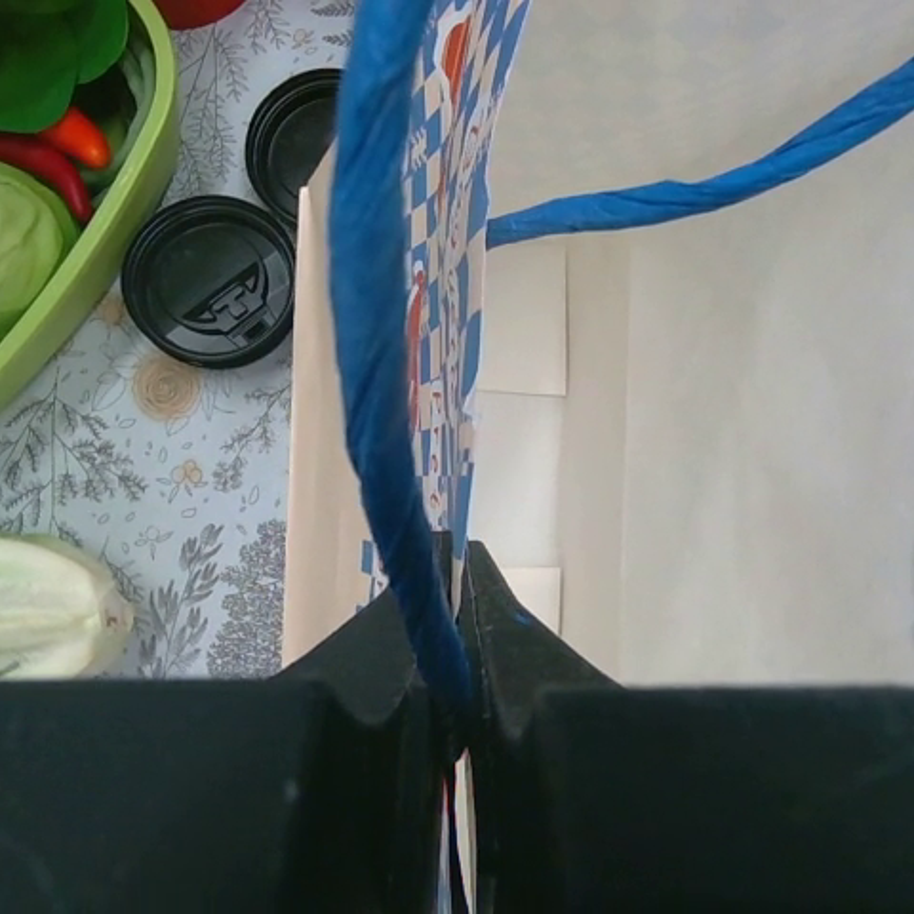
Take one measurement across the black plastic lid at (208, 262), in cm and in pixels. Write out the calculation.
Real span ≈ 9.4 cm
Endpoints: (208, 197), (208, 366)
Span in pixels = 366 − 197 = 169 px
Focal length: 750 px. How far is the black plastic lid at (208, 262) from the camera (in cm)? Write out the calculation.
Depth = focal length × real span ÷ span in pixels = 750 × 9.4 ÷ 169 = 41.7 cm
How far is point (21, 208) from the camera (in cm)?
33.6
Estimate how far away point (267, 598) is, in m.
0.427
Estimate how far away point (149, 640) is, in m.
0.426
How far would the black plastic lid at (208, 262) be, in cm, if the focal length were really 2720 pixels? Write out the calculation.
Depth = focal length × real span ÷ span in pixels = 2720 × 9.4 ÷ 169 = 151.3 cm
